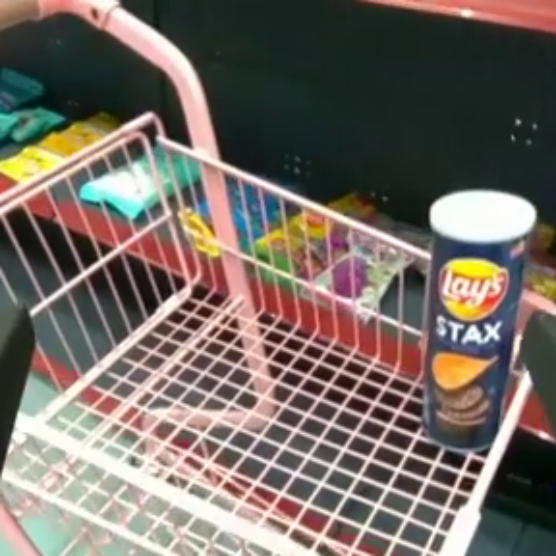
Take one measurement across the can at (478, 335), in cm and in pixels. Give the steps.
True size ≈ 20.7 cm
Endpoints: (474, 451), (483, 192)
Apparent size = √((483 − 474)² + (451 − 192)²) = 259 px
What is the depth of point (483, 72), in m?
0.809
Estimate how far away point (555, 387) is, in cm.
11.6
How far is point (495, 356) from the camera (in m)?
0.460
